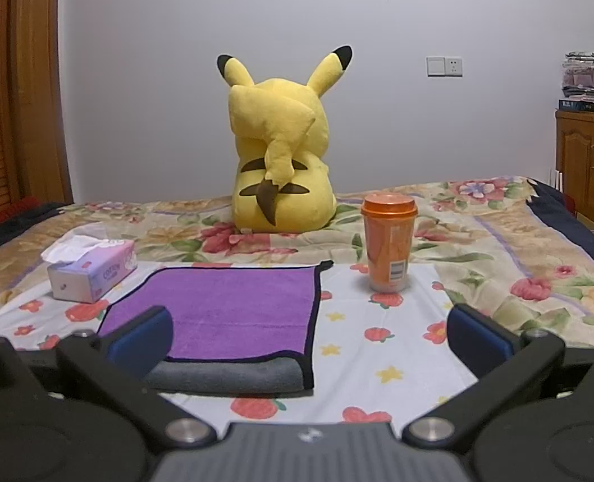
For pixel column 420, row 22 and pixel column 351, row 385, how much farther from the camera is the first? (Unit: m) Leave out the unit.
1.24
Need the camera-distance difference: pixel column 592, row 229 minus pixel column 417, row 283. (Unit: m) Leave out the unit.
0.79
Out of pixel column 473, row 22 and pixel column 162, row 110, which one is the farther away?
pixel column 162, row 110
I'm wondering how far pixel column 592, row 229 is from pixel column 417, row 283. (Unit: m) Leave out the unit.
1.31
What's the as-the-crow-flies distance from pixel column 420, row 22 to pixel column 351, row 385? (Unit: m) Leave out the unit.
1.75
